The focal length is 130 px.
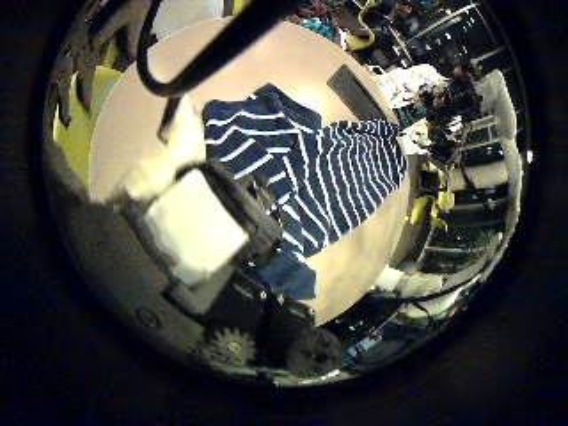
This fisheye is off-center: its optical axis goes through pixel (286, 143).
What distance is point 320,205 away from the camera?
21.6cm

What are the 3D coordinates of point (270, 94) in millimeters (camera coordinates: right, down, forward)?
(-25, -79, 210)

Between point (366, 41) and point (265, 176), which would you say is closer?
point (265, 176)

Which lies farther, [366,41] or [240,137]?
[366,41]

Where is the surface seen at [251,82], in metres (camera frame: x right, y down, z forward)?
(-0.063, -0.110, 0.224)

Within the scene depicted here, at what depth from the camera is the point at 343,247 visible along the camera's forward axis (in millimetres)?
233

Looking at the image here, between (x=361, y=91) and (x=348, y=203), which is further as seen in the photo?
(x=361, y=91)

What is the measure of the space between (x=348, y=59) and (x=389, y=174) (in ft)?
1.223

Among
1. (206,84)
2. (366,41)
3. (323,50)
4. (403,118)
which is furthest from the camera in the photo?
(366,41)

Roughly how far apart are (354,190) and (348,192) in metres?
0.018

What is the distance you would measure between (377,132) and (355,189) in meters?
0.153

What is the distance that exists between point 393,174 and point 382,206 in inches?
3.71

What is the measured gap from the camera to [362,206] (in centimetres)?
25.0

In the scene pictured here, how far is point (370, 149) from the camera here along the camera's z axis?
29.7 centimetres

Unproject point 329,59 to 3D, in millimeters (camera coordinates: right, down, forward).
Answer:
(119, -232, 323)

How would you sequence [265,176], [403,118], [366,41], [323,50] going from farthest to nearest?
[366,41] > [403,118] > [323,50] > [265,176]

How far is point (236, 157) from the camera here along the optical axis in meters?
0.165

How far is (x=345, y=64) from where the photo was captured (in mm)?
345

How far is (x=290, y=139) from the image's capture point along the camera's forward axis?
210 millimetres

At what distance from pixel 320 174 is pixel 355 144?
112 millimetres

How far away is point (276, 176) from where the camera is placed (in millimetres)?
164

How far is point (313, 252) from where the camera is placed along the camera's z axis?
17.5cm

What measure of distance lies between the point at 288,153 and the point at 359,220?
0.213 m
